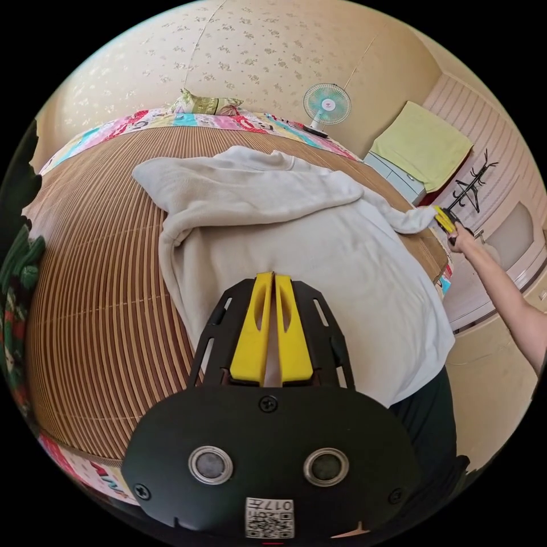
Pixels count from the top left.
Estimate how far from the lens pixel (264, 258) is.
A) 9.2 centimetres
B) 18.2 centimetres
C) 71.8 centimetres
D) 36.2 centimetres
B

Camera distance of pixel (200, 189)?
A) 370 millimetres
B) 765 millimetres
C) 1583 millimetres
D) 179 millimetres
D

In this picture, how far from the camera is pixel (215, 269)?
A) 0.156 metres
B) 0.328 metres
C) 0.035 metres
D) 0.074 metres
A

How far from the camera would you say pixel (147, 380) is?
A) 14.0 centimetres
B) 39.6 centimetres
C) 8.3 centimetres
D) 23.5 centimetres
C

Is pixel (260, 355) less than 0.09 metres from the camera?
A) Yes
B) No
A

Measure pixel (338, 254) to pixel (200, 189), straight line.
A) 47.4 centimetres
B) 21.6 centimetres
B

